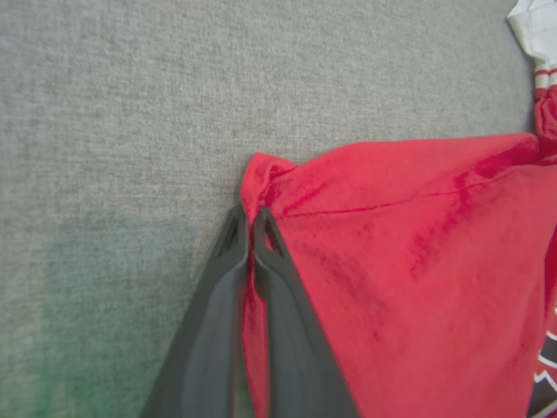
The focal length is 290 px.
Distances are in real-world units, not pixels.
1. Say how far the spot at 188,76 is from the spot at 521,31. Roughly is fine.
~245 millimetres
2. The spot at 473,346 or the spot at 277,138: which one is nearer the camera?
The spot at 277,138
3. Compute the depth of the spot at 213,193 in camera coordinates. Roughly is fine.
~87 millimetres
